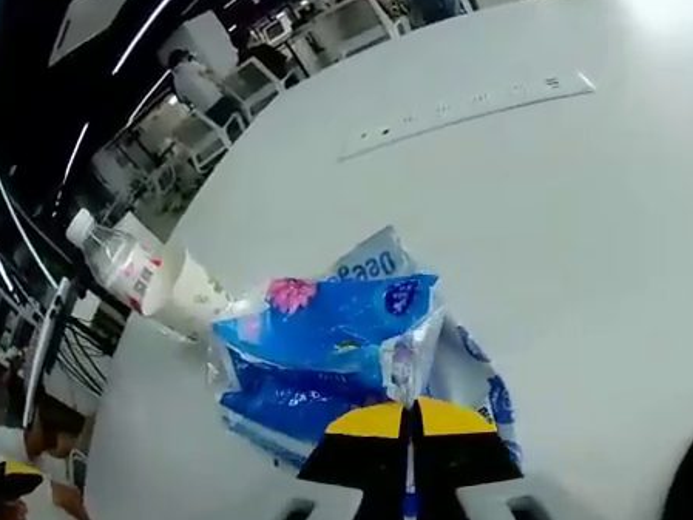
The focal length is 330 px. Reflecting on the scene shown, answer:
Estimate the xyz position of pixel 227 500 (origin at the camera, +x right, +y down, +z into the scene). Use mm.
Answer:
(-92, 166, 173)

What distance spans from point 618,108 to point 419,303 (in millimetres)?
252

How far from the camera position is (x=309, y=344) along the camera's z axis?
152 mm

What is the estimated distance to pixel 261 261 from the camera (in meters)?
0.326

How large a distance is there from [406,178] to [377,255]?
10.8 cm

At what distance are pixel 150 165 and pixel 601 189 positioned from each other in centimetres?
535.4

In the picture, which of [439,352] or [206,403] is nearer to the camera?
[439,352]

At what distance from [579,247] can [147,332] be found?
50.7cm

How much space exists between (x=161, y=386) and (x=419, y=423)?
0.326m

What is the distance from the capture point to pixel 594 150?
17.8cm

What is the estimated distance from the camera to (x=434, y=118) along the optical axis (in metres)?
0.321

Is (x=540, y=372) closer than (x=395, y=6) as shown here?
Yes

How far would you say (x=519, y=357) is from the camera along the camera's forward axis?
0.137 meters

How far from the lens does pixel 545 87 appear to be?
0.256 m

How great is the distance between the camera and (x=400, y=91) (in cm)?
42.2

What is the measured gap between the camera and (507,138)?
240mm

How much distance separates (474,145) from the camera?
256mm

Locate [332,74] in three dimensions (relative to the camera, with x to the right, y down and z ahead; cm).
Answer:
(-5.1, -47.2, 74.6)

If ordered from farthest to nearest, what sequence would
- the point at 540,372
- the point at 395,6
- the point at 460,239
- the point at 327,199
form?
the point at 395,6 > the point at 327,199 > the point at 460,239 > the point at 540,372

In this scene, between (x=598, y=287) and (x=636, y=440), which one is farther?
(x=598, y=287)

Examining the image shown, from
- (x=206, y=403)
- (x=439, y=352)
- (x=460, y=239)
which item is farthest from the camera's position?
(x=206, y=403)

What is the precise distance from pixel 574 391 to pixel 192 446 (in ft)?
0.915

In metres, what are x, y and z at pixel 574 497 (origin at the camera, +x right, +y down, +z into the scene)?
(0.088, 0.101, 0.083)
